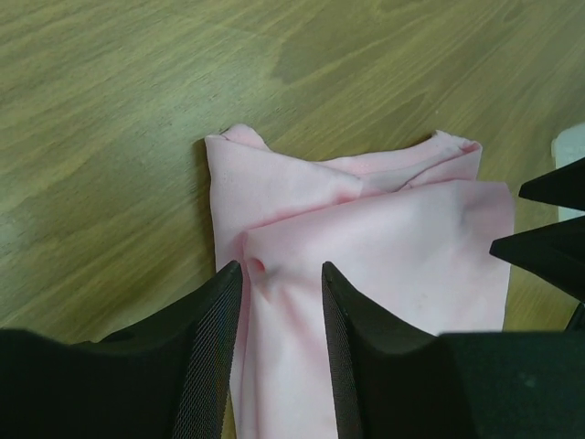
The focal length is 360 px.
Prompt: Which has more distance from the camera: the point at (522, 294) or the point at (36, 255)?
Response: the point at (522, 294)

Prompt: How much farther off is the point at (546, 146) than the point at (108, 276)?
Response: 0.241m

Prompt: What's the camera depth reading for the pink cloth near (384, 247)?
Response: 0.234m

